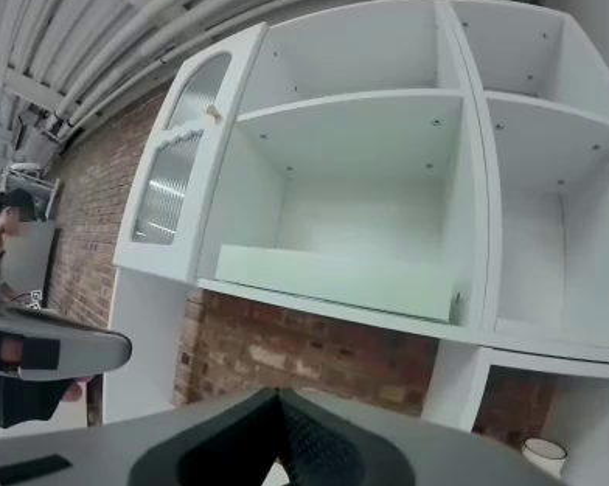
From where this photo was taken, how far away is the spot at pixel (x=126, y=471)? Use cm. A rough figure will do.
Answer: 3cm
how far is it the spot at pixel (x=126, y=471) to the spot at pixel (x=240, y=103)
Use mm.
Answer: 537mm
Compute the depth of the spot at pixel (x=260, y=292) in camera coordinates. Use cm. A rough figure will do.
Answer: 31cm
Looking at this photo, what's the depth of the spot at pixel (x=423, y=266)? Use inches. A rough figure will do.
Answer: 10in
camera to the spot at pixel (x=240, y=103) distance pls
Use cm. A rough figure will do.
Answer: 44cm
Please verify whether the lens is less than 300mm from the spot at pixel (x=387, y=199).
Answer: no
